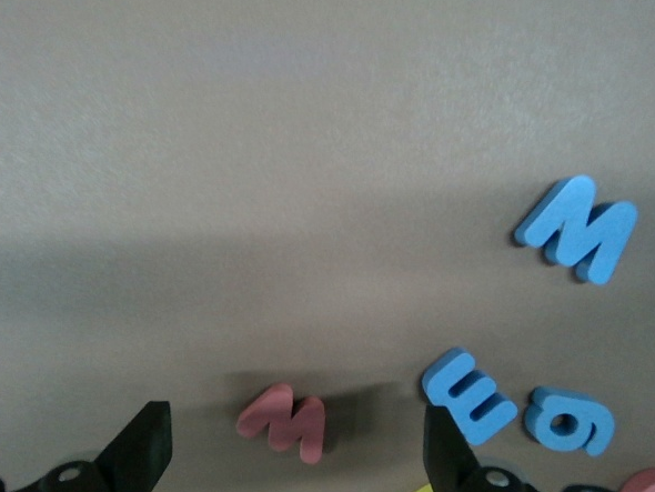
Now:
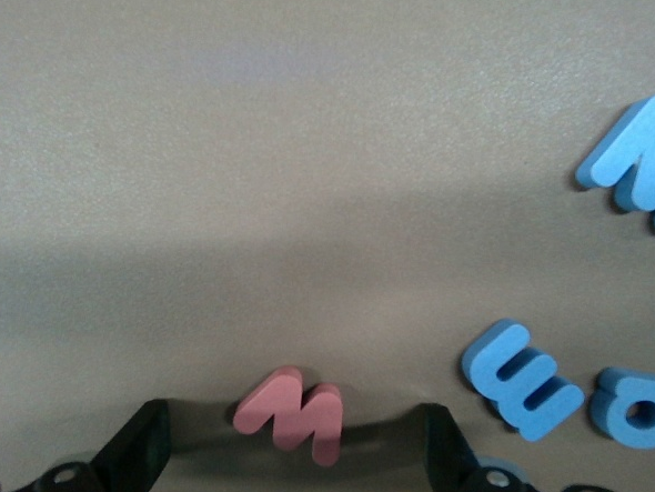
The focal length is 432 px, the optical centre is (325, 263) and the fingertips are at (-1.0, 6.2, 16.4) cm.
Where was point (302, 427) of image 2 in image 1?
[292, 432]
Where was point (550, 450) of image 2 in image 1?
[490, 452]
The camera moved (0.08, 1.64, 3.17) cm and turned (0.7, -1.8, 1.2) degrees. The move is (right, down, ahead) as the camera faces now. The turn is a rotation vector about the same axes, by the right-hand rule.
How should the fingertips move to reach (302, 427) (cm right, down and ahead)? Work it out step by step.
Same point in image 1: (292, 432)
Lens distortion: small
Without the rotation = (292, 432) rotated by (-0.7, 1.8, -1.2) degrees = (309, 438)
Disparity in y = 438 - 427 = 11 px
Pixels from centre = 438 - 263 = 175 px
Depth = (focal length * move down - pixels from centre * move ahead) / disparity = (432 * 1.64 - 175 * 3.17) / 11 = (708.48 - 554.75) / 11 = 153.73 / 11 = 14.0 cm
Right of the camera = (x - centre x) * depth / focal length = (302 - 325) * 14.0 / 432 = -0.7 cm
Down from the camera = (y - centre y) * depth / focal length = (427 - 263) * 14.0 / 432 = 5.3 cm
From the fingertips = (right, down, depth) - fingertips = (-0.7, 5.3, 14.0) - (-1.0, 6.2, 16.4) = (0.3, -0.9, -2.4) cm
Between the fingers? maybe
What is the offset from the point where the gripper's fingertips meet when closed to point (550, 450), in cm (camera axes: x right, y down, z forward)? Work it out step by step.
Same point in image 1: (490, 452)
Lens distortion: small
Without the rotation = (490, 452) rotated by (-0.7, 1.8, -1.2) degrees = (511, 457)
Disparity in x = 511 - 550 = -39 px
Pixels from centre = 511 - 325 = 186 px
Depth = (focal length * move right - pixels from centre * move ahead) / disparity = (432 * 0.08 - 186 * 3.17) / (-39) = (34.56 - 589.62) / (-39) = -555.06 / (-39) = 14.2 cm
Right of the camera = (x - centre x) * depth / focal length = (550 - 325) * 14.2 / 432 = 7.4 cm
Down from the camera = (y - centre y) * depth / focal length = (450 - 263) * 14.2 / 432 = 6.1 cm
From the fingertips = (right, down, depth) - fingertips = (7.4, 6.1, 14.2) - (-1.0, 6.2, 16.4) = (8.4, -0.1, -2.2) cm
Between the fingers? no
